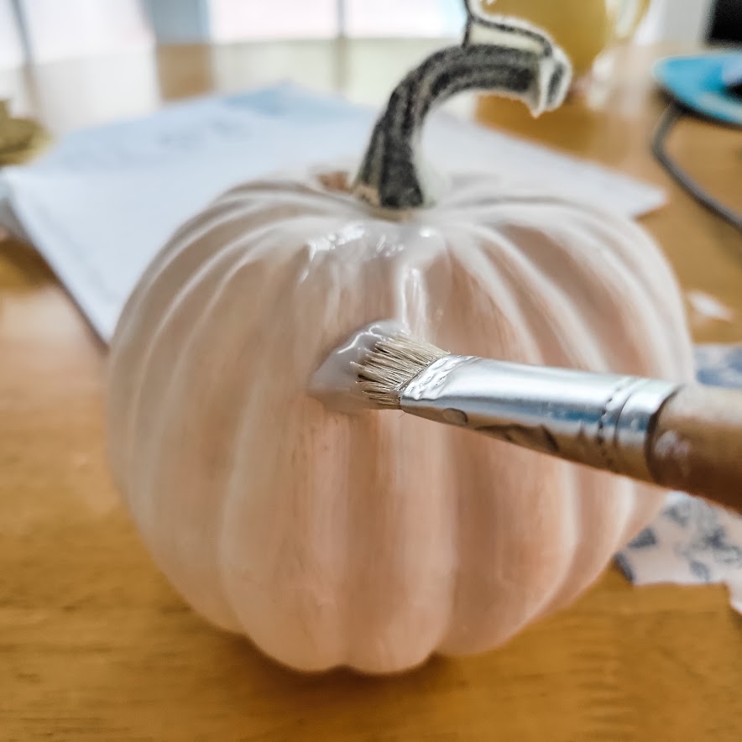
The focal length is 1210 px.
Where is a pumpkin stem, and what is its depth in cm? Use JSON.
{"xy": [449, 76], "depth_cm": 24.0}
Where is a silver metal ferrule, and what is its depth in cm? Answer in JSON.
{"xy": [544, 408], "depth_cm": 17.8}
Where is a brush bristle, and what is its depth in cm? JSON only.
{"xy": [394, 368], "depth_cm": 20.5}
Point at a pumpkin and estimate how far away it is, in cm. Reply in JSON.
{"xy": [380, 478], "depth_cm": 21.9}
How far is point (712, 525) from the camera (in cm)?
29.5
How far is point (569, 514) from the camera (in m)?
0.232
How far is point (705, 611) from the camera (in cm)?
26.5
